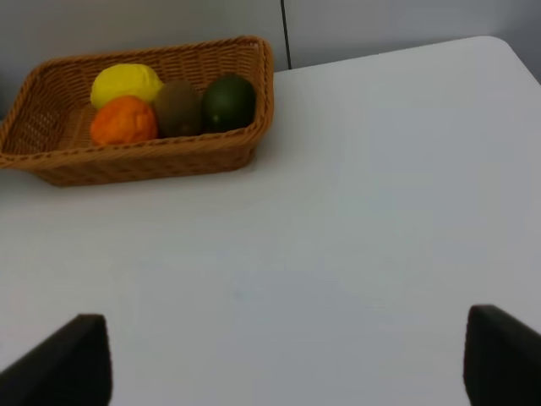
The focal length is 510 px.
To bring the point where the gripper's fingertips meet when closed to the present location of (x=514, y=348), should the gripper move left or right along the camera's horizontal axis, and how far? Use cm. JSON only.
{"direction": "right", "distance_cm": 4.2}

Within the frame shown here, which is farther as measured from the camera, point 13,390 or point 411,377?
point 411,377

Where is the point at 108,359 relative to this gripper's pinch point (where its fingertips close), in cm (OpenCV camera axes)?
(-4.3, 0.6, 0.4)

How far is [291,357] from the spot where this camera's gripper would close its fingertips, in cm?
29.2

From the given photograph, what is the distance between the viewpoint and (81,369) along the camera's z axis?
106mm

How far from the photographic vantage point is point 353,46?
26.45 inches

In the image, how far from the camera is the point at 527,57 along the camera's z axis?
697 millimetres

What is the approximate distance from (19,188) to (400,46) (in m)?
0.501

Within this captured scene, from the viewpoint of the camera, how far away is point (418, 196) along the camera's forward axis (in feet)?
1.607

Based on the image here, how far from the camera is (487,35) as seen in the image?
0.667 m

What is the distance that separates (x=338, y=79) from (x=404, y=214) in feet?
0.758

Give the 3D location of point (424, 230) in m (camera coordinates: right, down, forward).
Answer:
(0.141, 0.022, 0.462)

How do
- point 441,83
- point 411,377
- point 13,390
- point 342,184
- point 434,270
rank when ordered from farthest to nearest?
point 441,83 → point 342,184 → point 434,270 → point 411,377 → point 13,390

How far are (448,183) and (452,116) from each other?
0.104 metres

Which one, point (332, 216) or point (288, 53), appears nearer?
point (332, 216)

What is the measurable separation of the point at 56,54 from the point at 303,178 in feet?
1.194

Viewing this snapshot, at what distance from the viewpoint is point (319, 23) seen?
64.4 centimetres

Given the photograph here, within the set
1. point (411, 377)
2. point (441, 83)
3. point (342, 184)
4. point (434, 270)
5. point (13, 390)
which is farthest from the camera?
point (441, 83)

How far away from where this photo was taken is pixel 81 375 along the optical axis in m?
0.106

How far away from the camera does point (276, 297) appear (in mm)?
436

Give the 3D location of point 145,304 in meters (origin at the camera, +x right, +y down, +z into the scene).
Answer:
(-0.108, 0.086, 0.450)

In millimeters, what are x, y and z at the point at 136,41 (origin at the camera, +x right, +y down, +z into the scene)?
(-166, -206, 643)

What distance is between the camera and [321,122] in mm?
584

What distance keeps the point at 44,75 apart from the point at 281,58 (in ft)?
0.970

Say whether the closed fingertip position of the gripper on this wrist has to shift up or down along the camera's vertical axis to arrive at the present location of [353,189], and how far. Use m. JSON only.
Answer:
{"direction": "up", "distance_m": 0.048}

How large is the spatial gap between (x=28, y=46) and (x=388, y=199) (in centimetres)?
47.6

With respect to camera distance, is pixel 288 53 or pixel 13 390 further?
pixel 288 53
